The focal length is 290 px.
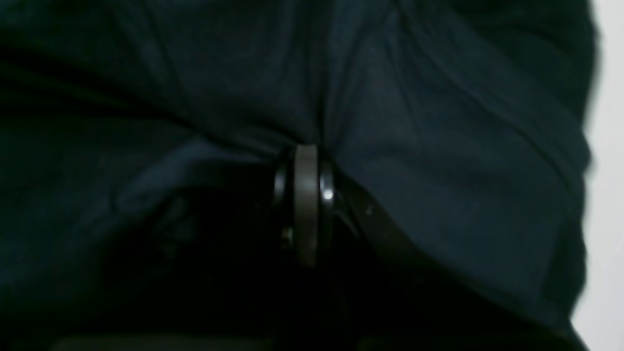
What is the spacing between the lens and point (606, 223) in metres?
0.235

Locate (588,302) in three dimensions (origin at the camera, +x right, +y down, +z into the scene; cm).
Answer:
(24.2, 11.0, 25.1)

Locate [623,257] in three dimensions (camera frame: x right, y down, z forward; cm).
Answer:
(28.1, 7.4, 25.9)

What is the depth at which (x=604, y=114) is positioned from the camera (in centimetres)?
20.3

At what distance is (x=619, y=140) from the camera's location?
21.6 cm

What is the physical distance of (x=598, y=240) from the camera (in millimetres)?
235

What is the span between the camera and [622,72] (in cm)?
20.1

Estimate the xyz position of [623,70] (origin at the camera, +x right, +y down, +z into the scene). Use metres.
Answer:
(0.216, -0.073, 0.200)

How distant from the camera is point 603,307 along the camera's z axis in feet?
0.868

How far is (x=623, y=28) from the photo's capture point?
0.192 meters

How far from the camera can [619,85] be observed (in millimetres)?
202

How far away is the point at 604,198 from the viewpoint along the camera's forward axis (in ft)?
0.739
